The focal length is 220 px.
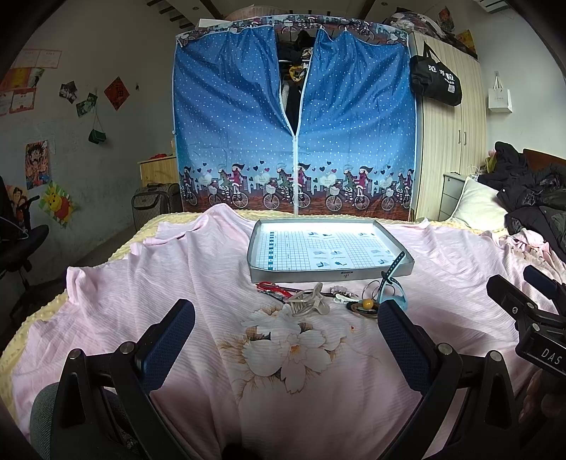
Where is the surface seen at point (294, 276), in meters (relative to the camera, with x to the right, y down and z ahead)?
(0.019, 0.068, 0.391)

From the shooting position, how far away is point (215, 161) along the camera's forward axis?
119.1 cm

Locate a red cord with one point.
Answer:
[271,287]

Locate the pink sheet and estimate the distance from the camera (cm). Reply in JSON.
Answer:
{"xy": [142, 283], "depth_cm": 31.0}

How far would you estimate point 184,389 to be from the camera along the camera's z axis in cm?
15.5

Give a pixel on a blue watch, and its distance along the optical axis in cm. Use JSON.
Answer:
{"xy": [391, 292], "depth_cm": 36.7}

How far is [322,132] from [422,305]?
3.427 ft

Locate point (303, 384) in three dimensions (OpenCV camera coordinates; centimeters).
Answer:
(2.0, 14.9, 18.6)

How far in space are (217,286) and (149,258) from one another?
0.611ft

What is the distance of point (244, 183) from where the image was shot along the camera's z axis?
1.233 m

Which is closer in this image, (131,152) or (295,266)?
(295,266)

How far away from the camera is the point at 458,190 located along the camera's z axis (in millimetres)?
1018

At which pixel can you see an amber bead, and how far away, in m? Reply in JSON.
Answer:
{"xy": [368, 303], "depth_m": 0.318}

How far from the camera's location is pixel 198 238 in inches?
20.10

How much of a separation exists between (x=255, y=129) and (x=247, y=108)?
0.137 m

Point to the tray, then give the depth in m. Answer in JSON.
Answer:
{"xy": [329, 274], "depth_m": 0.393}

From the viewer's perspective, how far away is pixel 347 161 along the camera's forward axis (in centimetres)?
112.3

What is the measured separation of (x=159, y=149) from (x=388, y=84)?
2.496m

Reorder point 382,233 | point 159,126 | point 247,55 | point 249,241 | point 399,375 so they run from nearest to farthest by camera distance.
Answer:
point 399,375, point 249,241, point 382,233, point 247,55, point 159,126

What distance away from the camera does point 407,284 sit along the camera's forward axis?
381mm

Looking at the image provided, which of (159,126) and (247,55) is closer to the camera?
(247,55)

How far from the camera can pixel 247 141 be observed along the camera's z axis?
3.716ft

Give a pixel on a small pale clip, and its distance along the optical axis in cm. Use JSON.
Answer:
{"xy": [341, 296], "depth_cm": 35.2}
